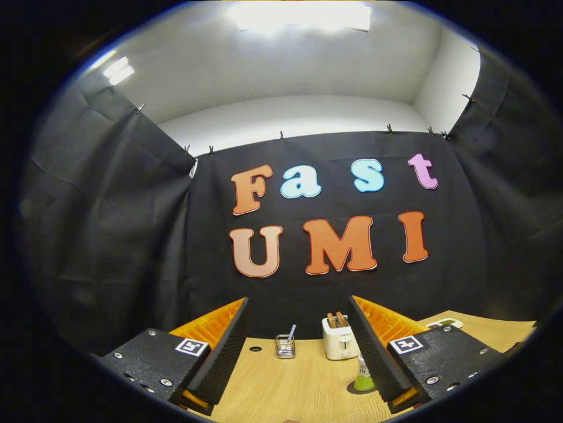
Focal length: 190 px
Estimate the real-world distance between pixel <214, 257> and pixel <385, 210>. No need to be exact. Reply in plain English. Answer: approx 912 millimetres
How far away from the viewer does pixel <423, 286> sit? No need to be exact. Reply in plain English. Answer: About 664 millimetres.
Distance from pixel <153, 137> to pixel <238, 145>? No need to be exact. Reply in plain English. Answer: Roughly 653 millimetres.
